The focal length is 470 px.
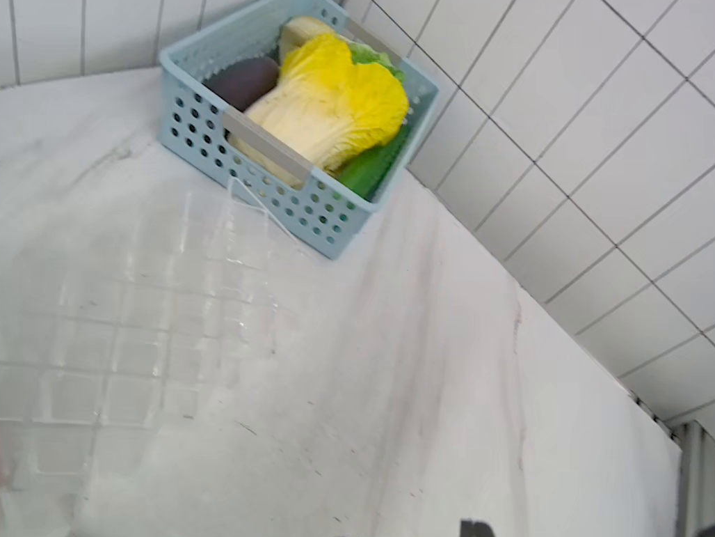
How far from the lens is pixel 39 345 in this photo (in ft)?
0.97

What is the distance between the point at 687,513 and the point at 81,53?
2.454 ft

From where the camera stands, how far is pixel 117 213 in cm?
37.4

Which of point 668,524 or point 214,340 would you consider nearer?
point 214,340

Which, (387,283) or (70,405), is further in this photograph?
(387,283)

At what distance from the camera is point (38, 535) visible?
0.24 metres

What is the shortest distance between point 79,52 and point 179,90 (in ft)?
0.45

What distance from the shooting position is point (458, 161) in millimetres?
655

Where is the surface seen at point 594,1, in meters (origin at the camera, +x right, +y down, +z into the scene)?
(0.252, -0.262, 0.496)

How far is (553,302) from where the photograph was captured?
64.6 cm

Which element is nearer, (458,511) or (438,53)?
(458,511)

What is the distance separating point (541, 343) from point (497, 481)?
192 mm

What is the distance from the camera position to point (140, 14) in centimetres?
47.8

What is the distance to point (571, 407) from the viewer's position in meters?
0.50

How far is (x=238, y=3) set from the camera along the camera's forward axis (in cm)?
56.3

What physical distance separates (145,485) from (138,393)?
54 mm

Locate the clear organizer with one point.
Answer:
(138,333)

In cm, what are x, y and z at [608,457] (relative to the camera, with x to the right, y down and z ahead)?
(27.1, 19.1, 48.3)
